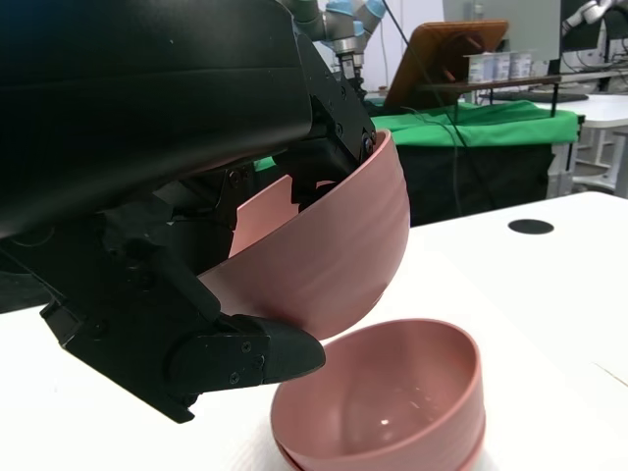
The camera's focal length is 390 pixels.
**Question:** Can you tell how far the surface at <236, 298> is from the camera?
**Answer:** I'd say 12.7 cm.

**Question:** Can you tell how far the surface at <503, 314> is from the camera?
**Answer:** I'd say 37.2 cm.

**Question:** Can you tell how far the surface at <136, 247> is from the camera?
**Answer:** I'd say 8.9 cm.

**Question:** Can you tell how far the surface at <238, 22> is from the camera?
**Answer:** I'd say 7.6 cm.

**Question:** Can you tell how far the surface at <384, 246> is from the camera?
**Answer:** I'd say 13.8 cm.

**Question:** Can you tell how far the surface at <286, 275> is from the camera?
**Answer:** I'd say 12.3 cm.

